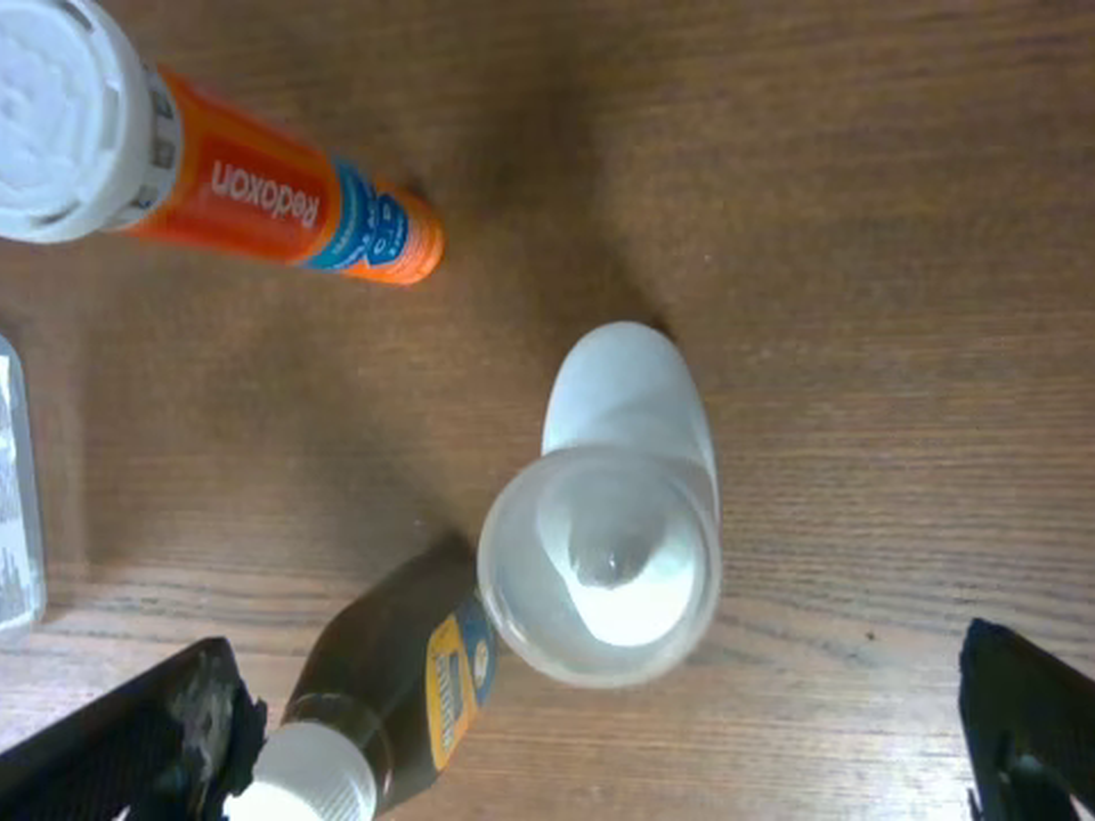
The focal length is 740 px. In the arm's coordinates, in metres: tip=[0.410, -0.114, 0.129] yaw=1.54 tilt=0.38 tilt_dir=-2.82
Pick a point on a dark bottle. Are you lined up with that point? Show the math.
Dark bottle: pixel (391, 692)
Where the gripper would land: (631, 489)
Offset right in the image ≈ -0.051 m
Offset up in the image ≈ -0.036 m
Image right, in the arm's axes = (cos(yaw), sin(yaw)) = (cos(1.54), sin(1.54)) = (0.031, 1.000)
Image up, in the arm's axes = (-sin(yaw), cos(yaw)) = (-1.000, 0.031)
Move = offset right · image right + offset up · image up = -0.051 · (0.031, 1.000) + (-0.036) · (-1.000, 0.031) = (0.034, -0.052) m
New position = tip + move = (0.410, -0.114) + (0.034, -0.052) = (0.444, -0.166) m
Distance to move = √(0.034² + (-0.052)²) = 0.062 m
Lined up (within 0.02 m)? 0.062 ≥ 0.02, so no
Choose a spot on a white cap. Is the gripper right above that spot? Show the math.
White cap: pixel (26, 92)
Where the gripper would land: (631, 489)
Offset right in the image ≈ -0.074 m
Offset up in the image ≈ 0.076 m
Image right, in the arm's axes = (cos(yaw), sin(yaw)) = (cos(1.54), sin(1.54)) = (0.031, 1.000)
Image up, in the arm's axes = (-sin(yaw), cos(yaw)) = (-1.000, 0.031)
Move = offset right · image right + offset up · image up = -0.074 · (0.031, 1.000) + 0.076 · (-1.000, 0.031) = (-0.078, -0.072) m
New position = tip + move = (0.410, -0.114) + (-0.078, -0.072) = (0.332, -0.186) m
Distance to move = √((-0.078)² + (-0.072)²) = 0.106 m
Lined up (within 0.02 m)? 0.106 ≥ 0.02, so no
